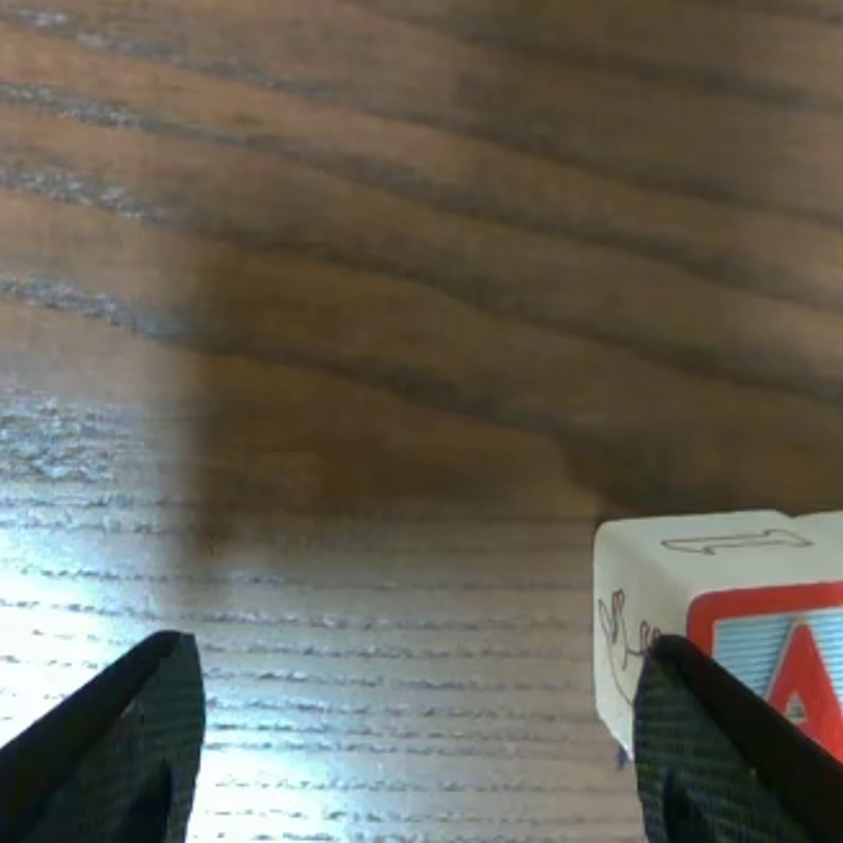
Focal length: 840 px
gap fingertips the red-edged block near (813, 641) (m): 0.047
